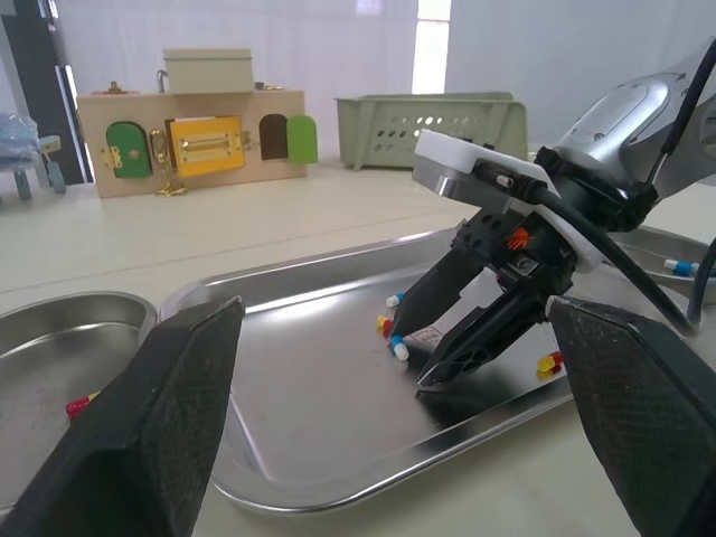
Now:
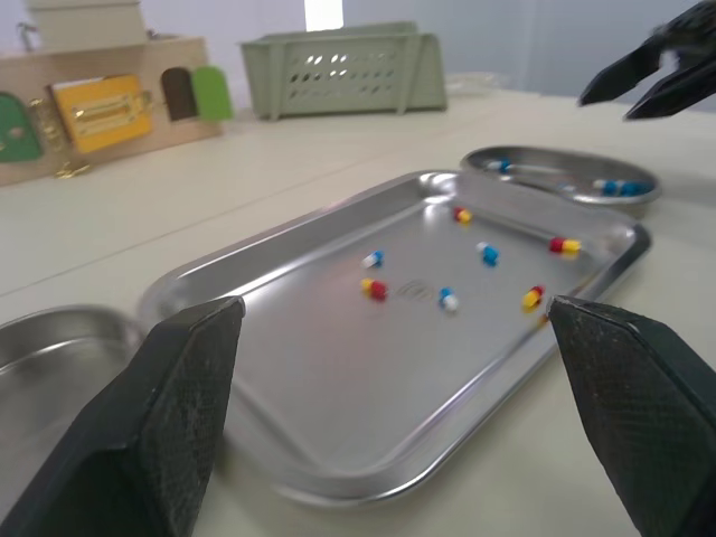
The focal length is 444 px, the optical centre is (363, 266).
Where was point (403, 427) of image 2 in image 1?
[360, 460]
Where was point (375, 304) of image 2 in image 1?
[384, 341]
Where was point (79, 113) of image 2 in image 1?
[185, 144]
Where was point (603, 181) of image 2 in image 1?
[675, 262]
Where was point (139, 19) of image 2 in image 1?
[250, 71]
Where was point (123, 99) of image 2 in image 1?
[225, 136]
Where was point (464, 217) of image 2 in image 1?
hidden
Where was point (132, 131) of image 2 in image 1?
[227, 164]
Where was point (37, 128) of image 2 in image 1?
[152, 152]
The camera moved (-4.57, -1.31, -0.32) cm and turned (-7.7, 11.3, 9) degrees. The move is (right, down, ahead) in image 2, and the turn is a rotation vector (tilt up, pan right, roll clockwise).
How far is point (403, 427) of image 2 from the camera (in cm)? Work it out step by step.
In image 1: (360, 460)
Lens distortion: small
Without the rotation = (360, 460) rotated by (7.7, -11.3, -9) degrees = (299, 400)
Shift in x = 299 − 403 = -104 px
Pixels from centre = 299 − 363 = -64 px
Depth = (focal length × move right − pixels from centre × move ahead) / shift = (444 × (-4.57) − (-64) × (-0.32)) / (-104) = (-2029.08 − 20.48) / (-104) = -2049.56 / (-104) = 19.7 cm
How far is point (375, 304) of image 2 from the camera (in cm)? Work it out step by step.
In image 1: (384, 341)
Lens distortion: small
Without the rotation = (384, 341) rotated by (7.7, -11.3, -9) degrees = (303, 284)
Shift in x = 303 − 375 = -72 px
Pixels from centre = 303 − 363 = -60 px
Depth = (focal length × move right − pixels from centre × move ahead) / shift = (444 × (-4.57) − (-60) × (-0.32)) / (-72) = (-2029.08 − 19.2) / (-72) = -2048.28 / (-72) = 28.4 cm
